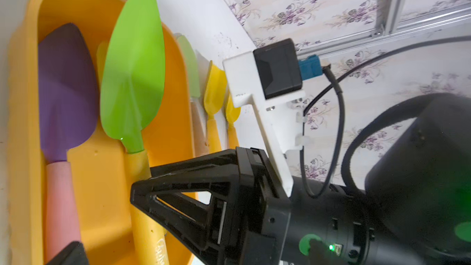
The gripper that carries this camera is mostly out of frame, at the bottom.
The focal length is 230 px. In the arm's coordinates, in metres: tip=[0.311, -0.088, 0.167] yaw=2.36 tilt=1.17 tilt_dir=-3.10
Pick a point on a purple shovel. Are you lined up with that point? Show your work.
Purple shovel: at (65, 85)
Going straight down, the gripper lands at: (22, 225)
Gap right in the image ≈ 0.008 m
Gap up in the image ≈ 0.107 m
Image right, in the arm's axes = (cos(yaw), sin(yaw)) = (cos(2.36), sin(2.36)) = (-0.710, 0.704)
Image up, in the arm's axes = (-sin(yaw), cos(yaw)) = (-0.704, -0.710)
Move = gap right × image right + gap up × image up = 0.008 × (-0.710, 0.704) + 0.107 × (-0.704, -0.710) = (-0.081, -0.070) m
Target = tip + move = (0.311, -0.088) + (-0.081, -0.070) = (0.230, -0.158) m
Length of the move = √((-0.081)² + (-0.070)²) = 0.107 m
Lined up (within 0.02 m)? 0.107 ≥ 0.02, so no
